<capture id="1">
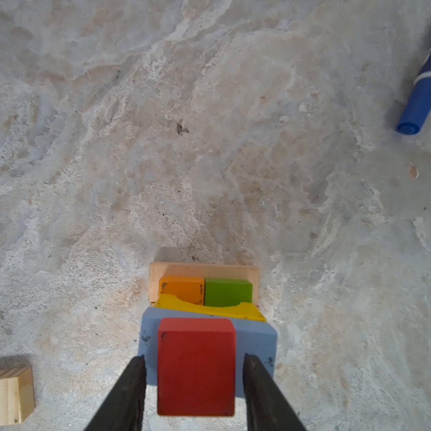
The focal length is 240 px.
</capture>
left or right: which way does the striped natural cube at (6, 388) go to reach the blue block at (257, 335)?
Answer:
right
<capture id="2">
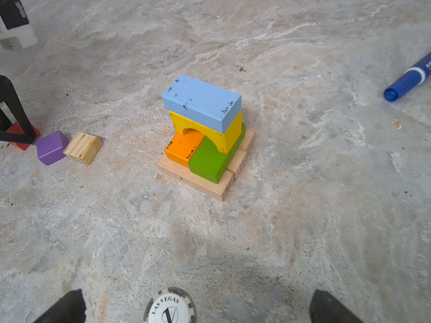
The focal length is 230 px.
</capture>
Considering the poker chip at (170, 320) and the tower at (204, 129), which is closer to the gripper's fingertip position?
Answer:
poker chip
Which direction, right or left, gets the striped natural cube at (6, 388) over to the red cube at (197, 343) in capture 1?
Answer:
right
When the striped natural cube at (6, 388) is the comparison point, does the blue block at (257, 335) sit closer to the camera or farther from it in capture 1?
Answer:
closer
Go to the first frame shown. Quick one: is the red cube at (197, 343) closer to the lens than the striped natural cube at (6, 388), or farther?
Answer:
closer
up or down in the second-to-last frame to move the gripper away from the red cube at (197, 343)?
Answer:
down
